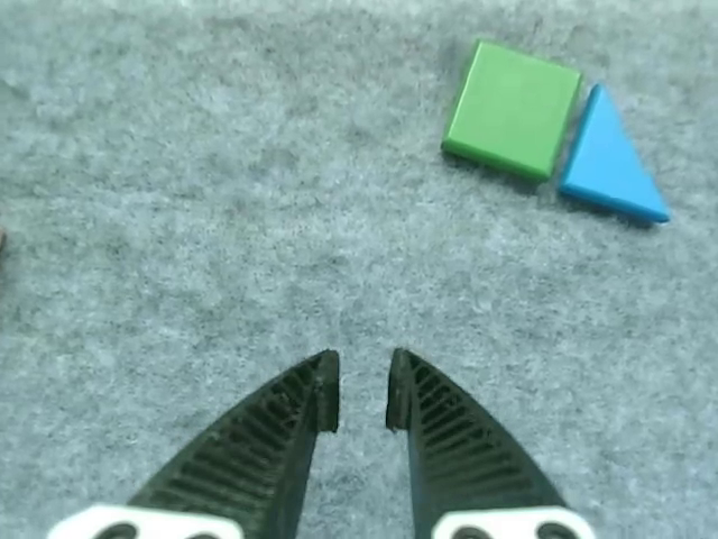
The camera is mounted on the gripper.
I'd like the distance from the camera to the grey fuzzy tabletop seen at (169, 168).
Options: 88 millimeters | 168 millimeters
168 millimeters
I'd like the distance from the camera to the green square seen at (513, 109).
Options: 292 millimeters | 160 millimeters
160 millimeters
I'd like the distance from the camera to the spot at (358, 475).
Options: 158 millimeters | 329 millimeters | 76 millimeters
158 millimeters
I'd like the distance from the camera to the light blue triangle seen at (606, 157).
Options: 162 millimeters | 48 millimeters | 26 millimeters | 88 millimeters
162 millimeters
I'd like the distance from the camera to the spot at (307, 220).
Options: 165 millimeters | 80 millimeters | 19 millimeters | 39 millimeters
165 millimeters
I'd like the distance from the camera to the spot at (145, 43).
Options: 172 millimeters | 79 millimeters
172 millimeters
